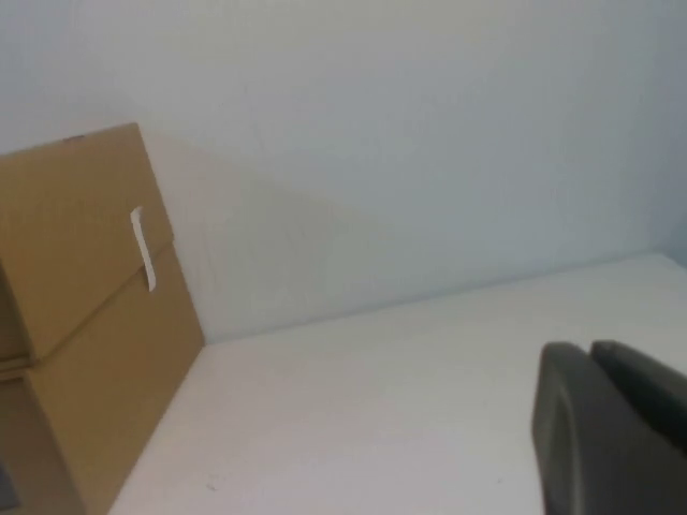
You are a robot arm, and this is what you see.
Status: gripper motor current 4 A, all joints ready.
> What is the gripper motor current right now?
The gripper motor current is 4 A.
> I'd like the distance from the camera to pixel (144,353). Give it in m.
0.616 m
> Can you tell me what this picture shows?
A mostly empty white surface in front of a plain pale wall, with a brown box-like object on the left and part of a dark gripper at the lower right.
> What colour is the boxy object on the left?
It is brown.
